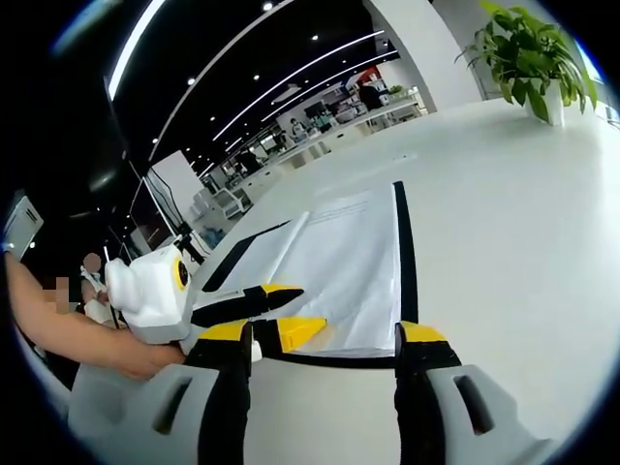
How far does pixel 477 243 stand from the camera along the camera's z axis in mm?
163

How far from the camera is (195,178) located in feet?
13.328

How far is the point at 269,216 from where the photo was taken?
2.051 feet

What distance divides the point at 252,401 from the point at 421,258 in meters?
0.231

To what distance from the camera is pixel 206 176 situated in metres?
4.818

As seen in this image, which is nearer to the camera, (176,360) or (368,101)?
(176,360)

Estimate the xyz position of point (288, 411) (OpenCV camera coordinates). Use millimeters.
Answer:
(-26, 151, 128)

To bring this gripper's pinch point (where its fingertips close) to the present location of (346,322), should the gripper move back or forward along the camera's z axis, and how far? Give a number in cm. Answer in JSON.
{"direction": "forward", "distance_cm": 3.9}

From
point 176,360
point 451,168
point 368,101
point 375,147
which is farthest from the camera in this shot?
point 368,101

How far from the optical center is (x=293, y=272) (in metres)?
0.282

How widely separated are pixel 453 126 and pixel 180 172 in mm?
5000

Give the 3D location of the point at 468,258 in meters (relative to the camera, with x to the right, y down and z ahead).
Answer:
(0.145, 0.021, 0.158)

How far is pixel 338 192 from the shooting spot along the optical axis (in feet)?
1.579

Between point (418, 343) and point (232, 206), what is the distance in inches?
137.24

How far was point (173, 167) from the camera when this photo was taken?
3.638 m

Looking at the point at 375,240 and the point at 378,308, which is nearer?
the point at 378,308

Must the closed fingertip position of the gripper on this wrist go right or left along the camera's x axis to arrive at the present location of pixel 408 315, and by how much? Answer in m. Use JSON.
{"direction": "right", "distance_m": 0.072}

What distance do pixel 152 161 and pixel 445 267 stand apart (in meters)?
5.323

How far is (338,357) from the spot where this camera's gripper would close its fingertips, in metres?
0.054

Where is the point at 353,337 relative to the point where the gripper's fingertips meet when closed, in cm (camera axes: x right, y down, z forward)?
(2.4, 1.9, 2.3)

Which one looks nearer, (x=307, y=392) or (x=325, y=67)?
(x=307, y=392)

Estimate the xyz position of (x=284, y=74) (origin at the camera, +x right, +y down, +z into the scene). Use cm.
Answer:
(-84.3, -403.7, 383.7)

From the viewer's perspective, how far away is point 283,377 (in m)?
0.162

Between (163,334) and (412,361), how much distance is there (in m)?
0.173

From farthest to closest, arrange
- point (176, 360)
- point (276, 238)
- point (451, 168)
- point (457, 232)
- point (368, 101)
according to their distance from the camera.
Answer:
1. point (368, 101)
2. point (276, 238)
3. point (451, 168)
4. point (457, 232)
5. point (176, 360)

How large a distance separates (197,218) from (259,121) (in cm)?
340.8

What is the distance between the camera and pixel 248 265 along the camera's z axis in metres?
0.405
